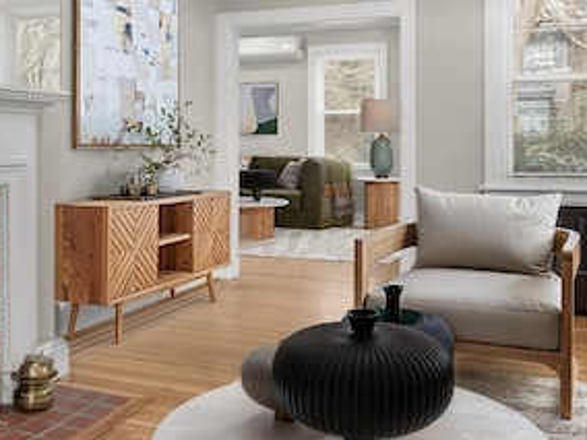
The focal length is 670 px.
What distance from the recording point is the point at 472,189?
15.4ft

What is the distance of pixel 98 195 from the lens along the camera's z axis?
3.90m

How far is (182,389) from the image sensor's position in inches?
118

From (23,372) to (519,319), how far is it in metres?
1.94

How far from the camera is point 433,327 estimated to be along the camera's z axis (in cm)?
218

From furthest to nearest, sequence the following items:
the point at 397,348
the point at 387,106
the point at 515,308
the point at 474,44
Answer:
the point at 387,106 > the point at 474,44 > the point at 515,308 > the point at 397,348

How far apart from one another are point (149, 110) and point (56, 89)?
142cm

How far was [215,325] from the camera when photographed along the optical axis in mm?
4017

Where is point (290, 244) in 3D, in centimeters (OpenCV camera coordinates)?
(-3, 24, 709)

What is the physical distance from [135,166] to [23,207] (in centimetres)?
144

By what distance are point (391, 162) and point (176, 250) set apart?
179 inches

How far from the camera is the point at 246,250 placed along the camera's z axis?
6725mm

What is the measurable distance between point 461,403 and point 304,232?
6.19 metres

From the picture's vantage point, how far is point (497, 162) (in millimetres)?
4639

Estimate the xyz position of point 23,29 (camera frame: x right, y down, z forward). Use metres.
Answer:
(-1.10, -0.78, 2.67)

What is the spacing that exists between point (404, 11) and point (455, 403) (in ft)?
11.4

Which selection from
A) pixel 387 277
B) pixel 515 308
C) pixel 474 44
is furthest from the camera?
pixel 474 44

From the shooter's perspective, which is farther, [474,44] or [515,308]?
[474,44]

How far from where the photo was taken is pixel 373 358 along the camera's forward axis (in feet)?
4.63

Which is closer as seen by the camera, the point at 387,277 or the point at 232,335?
the point at 387,277

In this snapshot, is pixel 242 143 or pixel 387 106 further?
pixel 242 143

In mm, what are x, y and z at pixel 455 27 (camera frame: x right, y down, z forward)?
(1138, -1354, 4607)

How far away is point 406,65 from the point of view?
4714 mm
